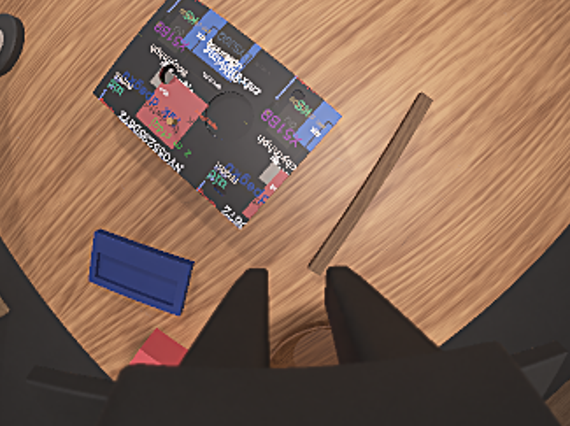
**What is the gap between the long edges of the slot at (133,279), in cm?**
3

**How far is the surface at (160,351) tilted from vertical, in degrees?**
1

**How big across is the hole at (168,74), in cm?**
2

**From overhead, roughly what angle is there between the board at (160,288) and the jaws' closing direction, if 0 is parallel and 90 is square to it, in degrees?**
17

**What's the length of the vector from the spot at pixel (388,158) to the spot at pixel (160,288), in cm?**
28

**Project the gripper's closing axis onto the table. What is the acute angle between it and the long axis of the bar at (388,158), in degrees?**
57

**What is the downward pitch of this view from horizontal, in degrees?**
80

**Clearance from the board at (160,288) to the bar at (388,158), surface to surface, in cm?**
12

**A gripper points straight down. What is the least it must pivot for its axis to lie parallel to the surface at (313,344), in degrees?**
89

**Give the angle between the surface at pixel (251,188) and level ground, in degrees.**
0

